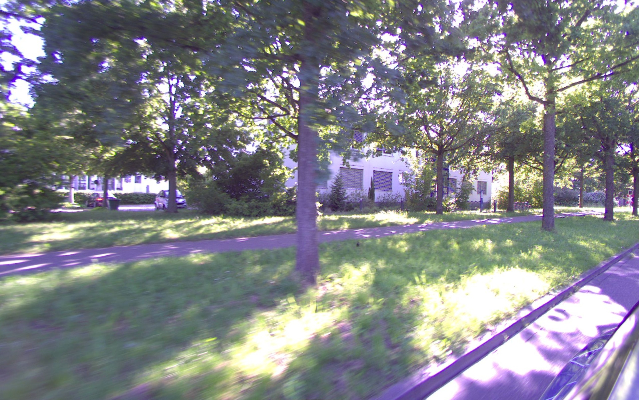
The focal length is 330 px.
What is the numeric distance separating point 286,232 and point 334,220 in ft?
11.1

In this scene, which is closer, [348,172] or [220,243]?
[220,243]

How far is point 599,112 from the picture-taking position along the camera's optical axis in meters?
19.2

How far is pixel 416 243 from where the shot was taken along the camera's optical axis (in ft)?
30.1

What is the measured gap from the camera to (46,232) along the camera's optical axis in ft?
28.1

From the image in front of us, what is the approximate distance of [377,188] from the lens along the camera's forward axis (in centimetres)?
3031

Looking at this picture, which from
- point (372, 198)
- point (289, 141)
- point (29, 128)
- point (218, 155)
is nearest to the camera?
point (29, 128)

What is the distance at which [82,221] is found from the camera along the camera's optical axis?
1181 cm

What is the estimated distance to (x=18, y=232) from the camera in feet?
26.6

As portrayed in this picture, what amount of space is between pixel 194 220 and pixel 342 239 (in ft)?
21.5

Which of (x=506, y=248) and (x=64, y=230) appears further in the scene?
(x=64, y=230)

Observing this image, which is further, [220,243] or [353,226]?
[353,226]

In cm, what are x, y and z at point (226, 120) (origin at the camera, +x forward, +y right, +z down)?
(1066, -286, -235)

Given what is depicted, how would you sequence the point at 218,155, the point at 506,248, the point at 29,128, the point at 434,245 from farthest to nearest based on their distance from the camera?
1. the point at 218,155
2. the point at 29,128
3. the point at 434,245
4. the point at 506,248

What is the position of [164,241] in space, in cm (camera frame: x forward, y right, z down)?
(859, -393, 113)

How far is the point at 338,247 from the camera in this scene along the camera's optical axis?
807 centimetres

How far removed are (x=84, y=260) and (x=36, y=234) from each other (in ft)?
10.3

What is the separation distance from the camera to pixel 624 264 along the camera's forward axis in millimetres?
7565

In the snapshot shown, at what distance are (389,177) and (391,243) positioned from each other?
921 inches

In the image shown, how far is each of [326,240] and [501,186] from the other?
3948 centimetres

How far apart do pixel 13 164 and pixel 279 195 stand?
10276 millimetres

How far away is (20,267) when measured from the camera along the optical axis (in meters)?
5.75

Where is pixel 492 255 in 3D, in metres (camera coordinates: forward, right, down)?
(7.41, 3.96, 1.29)
